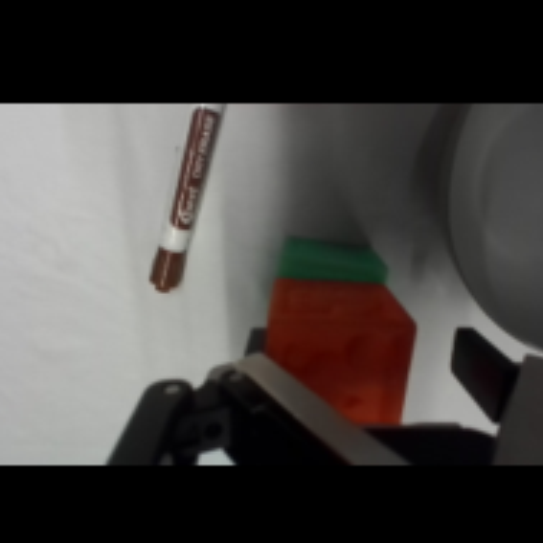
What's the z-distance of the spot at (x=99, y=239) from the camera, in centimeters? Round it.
24
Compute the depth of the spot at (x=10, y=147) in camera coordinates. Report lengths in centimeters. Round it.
23
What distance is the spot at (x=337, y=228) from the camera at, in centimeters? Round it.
22
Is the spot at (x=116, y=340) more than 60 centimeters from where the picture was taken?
no
